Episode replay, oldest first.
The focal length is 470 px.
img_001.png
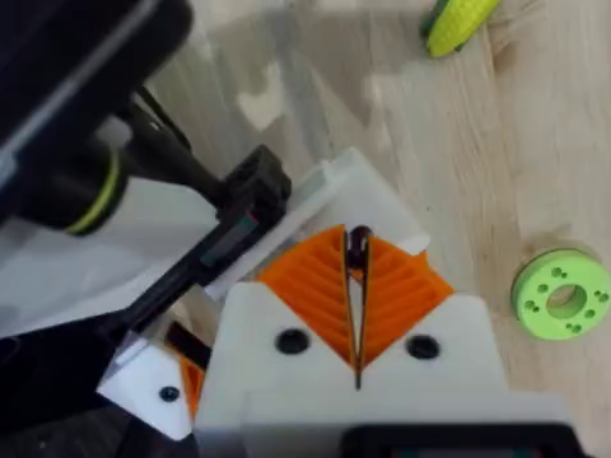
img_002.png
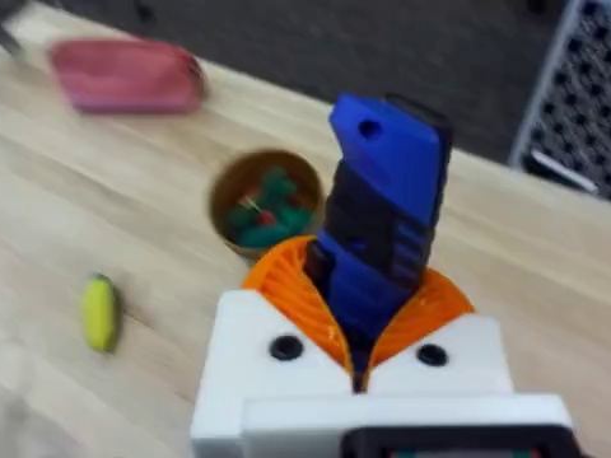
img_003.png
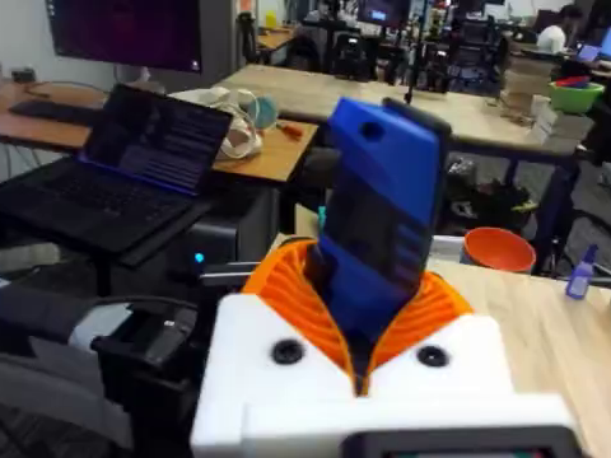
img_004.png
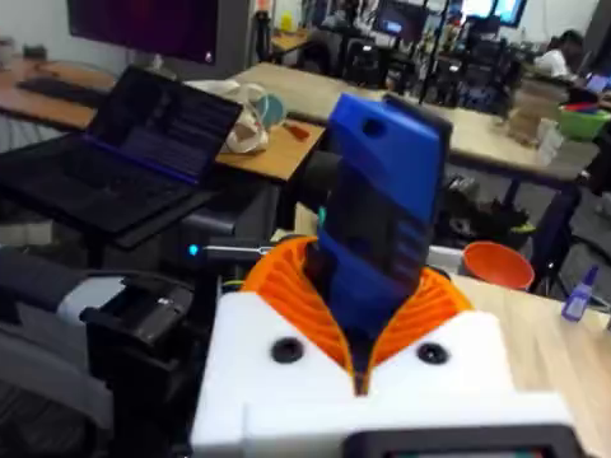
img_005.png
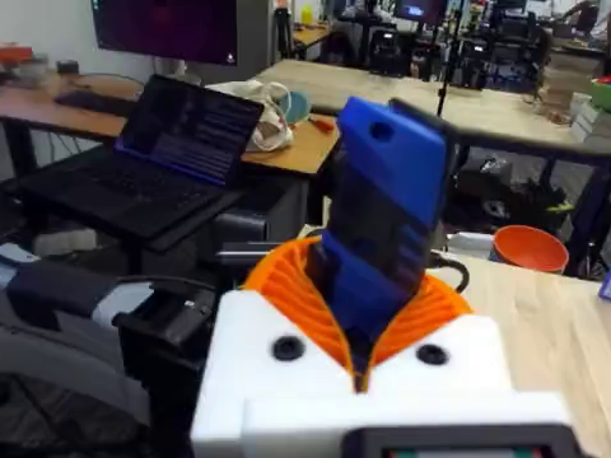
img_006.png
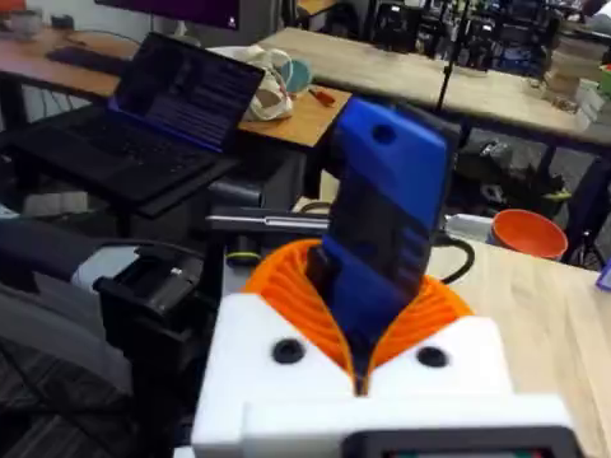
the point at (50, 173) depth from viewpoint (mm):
884
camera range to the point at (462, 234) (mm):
1040
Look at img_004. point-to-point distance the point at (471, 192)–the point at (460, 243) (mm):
396
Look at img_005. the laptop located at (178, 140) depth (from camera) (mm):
1048
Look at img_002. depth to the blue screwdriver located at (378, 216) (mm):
165
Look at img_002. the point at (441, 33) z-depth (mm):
2074
